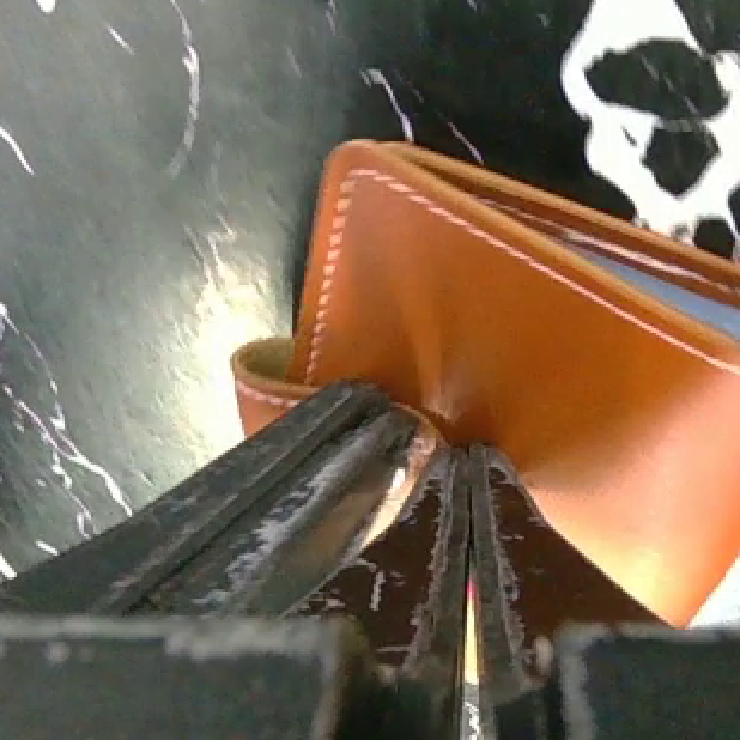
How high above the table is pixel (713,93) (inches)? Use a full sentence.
Relative to the table, the height of pixel (713,93) is 0.0 inches.
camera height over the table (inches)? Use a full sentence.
The lens's height over the table is 4.4 inches.
